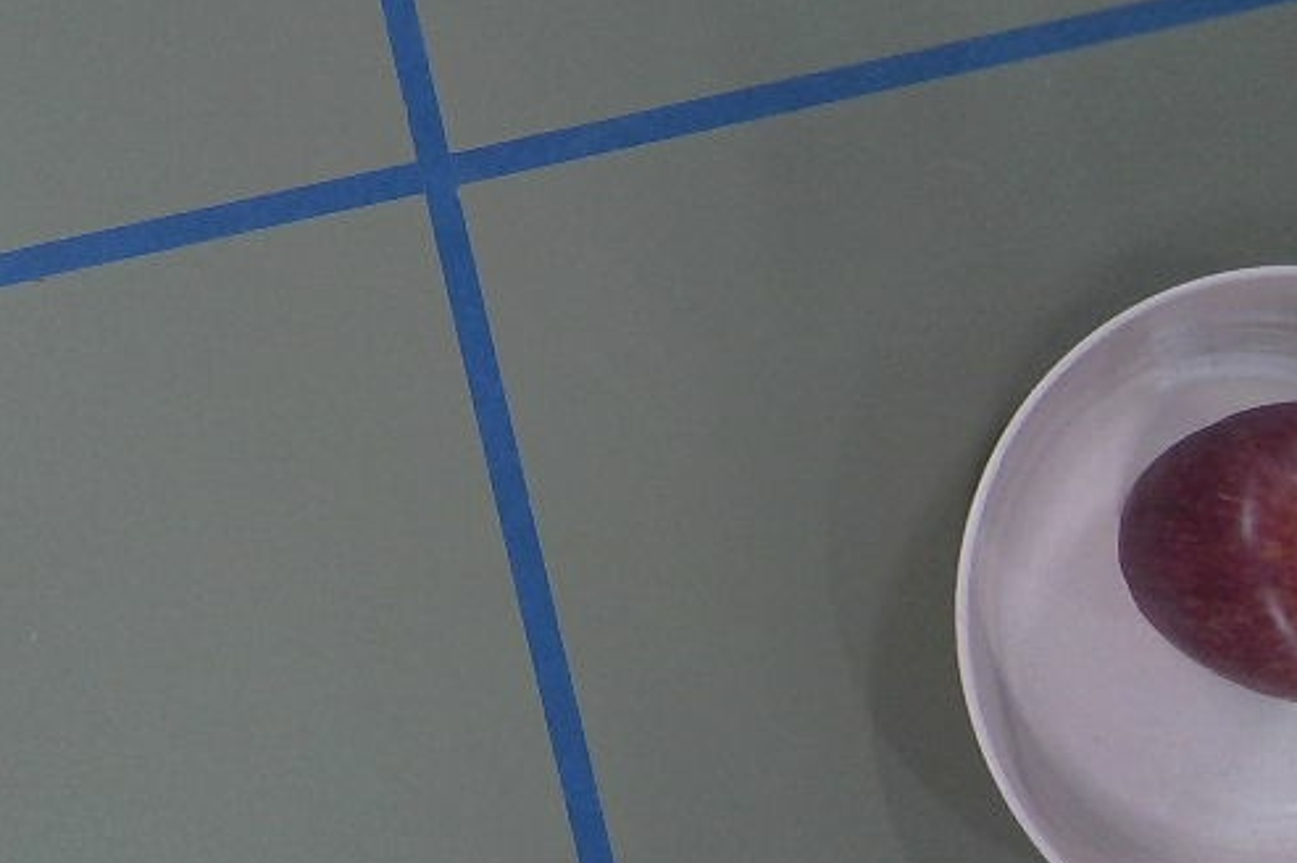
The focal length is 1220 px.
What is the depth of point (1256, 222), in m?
0.372
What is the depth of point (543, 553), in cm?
36.2
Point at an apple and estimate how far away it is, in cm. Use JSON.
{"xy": [1253, 553], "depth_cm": 29.9}
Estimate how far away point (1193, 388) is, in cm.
36.0
